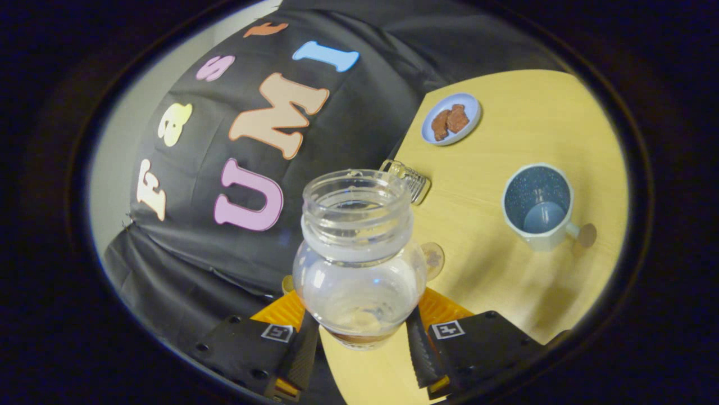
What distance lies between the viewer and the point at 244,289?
66.8 centimetres

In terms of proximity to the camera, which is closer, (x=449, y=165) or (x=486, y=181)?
(x=486, y=181)

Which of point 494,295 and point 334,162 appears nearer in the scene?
point 494,295

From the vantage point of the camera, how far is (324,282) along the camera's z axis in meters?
0.077

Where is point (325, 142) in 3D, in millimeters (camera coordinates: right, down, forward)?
(-144, -294, 645)

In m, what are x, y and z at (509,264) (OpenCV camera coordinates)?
(0.217, 0.093, 0.197)

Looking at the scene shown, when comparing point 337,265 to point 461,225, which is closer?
point 337,265

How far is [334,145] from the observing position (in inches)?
25.96

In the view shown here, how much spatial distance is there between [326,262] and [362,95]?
77.8 centimetres

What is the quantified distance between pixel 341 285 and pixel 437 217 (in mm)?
338

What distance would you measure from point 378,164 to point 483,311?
67.7cm

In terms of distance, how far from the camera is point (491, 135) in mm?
308

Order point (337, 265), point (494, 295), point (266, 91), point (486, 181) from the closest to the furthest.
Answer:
point (337, 265)
point (494, 295)
point (486, 181)
point (266, 91)

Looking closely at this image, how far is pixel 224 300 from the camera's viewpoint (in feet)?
1.856

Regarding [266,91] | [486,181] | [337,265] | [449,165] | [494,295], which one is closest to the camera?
[337,265]

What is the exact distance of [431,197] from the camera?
1.359 feet

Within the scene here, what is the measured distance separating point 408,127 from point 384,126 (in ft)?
0.373

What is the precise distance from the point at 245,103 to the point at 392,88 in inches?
24.37

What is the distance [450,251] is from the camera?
0.303 metres

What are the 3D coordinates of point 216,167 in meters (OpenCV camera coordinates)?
(-0.583, -0.193, 0.539)

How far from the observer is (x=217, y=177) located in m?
0.553

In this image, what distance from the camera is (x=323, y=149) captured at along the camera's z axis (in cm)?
65.2

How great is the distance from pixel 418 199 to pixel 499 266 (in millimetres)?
258
